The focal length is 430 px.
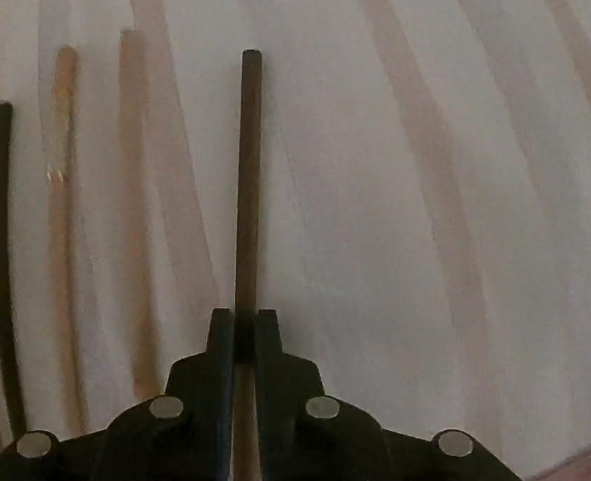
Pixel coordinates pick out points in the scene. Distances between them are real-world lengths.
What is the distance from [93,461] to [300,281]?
7.9 centimetres

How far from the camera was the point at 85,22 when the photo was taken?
0.14m

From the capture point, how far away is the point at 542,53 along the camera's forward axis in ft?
0.41

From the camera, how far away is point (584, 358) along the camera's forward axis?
0.389ft

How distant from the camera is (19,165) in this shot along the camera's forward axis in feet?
0.45

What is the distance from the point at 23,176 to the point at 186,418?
11.9 centimetres

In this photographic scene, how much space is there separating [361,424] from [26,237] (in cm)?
13.0

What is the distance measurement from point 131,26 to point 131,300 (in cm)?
10.0

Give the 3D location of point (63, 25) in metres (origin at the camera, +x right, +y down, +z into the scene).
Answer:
(-0.092, -0.087, 0.139)

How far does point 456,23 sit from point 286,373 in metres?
0.12

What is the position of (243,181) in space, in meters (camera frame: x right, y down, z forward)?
(-0.016, -0.018, 0.128)

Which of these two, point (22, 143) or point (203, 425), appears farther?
point (22, 143)

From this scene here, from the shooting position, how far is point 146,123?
0.438 feet

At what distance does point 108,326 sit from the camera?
0.425ft

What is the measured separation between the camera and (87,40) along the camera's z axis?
13.8 cm

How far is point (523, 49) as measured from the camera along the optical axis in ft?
0.42

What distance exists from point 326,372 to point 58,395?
0.09 m

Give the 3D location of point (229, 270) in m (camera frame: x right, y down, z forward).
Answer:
(-0.020, 0.009, 0.128)

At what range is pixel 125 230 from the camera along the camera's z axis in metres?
0.13

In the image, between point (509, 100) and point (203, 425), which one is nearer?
point (203, 425)
